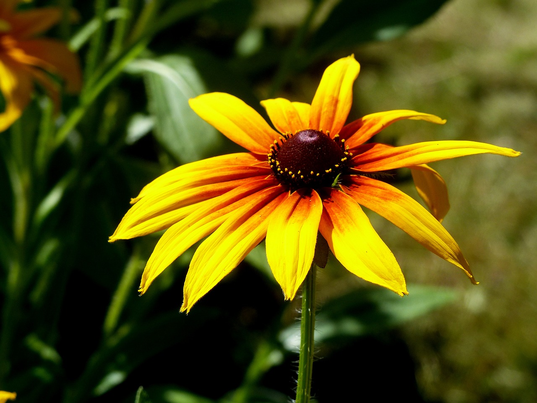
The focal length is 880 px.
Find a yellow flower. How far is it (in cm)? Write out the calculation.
Position in the image: (296, 191)
Edge pixels: (122, 220), (519, 153)
Size in the image = √((519 - 122)² + (220 - 153)²) = 403 px
Physical size ≈ 8.8 cm
Distance from the camera = focal length · physical size / size in the image = 880 · 8.8 / 403 = 19.2 cm
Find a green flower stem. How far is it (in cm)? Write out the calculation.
Position in the image: (123, 293)
Edge pixels: (105, 337), (139, 249)
Size in the image = √((139 - 105)² + (337 - 249)²) = 94 px
Physical size ≈ 3.1 cm
Distance from the camera = focal length · physical size / size in the image = 880 · 3.1 / 94 = 29.0 cm
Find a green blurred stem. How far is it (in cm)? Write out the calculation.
Position in the image: (97, 90)
Edge pixels: (55, 144), (147, 39)
Size in the image = √((147 - 55)² + (144 - 39)²) = 140 px
Physical size ≈ 4.3 cm
Distance from the camera = focal length · physical size / size in the image = 880 · 4.3 / 140 = 27.0 cm
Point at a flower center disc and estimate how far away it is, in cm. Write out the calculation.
Position in the image: (308, 159)
Edge pixels: (268, 162), (349, 155)
Size in the image = √((349 - 268)² + (162 - 155)²) = 81 px
Physical size ≈ 1.8 cm
Distance from the camera = focal length · physical size / size in the image = 880 · 1.8 / 81 = 19.6 cm
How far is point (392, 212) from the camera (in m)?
0.18
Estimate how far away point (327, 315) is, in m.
0.31
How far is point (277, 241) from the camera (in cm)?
18.0
